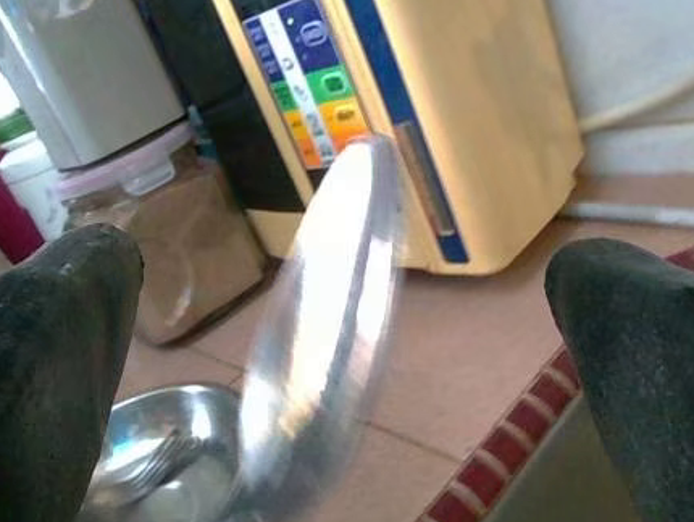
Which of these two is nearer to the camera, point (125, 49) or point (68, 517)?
point (68, 517)

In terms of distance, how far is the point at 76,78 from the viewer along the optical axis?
0.432m

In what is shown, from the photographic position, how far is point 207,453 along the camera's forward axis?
344 mm

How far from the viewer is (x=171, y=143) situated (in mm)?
457

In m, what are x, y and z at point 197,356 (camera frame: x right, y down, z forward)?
(-0.106, 0.067, 0.456)

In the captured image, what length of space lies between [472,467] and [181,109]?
13.28 inches

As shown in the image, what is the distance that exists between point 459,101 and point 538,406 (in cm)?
15.4

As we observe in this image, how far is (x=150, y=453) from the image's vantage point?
0.358 meters

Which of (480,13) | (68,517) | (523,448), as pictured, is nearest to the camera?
(68,517)

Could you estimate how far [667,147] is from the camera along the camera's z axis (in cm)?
41.8

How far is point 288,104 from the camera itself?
385 millimetres

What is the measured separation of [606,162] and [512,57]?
0.137 meters

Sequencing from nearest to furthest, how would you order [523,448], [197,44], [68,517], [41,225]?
1. [68,517]
2. [523,448]
3. [197,44]
4. [41,225]

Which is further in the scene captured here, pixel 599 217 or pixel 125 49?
pixel 125 49

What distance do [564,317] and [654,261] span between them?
1.7 cm

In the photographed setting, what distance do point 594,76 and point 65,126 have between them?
1.195 ft

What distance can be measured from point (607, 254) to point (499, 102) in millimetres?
278

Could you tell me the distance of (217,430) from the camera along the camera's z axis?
34.2 cm

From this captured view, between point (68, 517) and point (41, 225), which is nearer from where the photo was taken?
point (68, 517)

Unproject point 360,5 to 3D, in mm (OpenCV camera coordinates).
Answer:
(7, -126, 311)

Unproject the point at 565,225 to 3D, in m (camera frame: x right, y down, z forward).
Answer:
(0.138, -0.023, 0.413)

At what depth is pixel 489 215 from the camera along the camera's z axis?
352 mm

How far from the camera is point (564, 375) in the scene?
309 millimetres
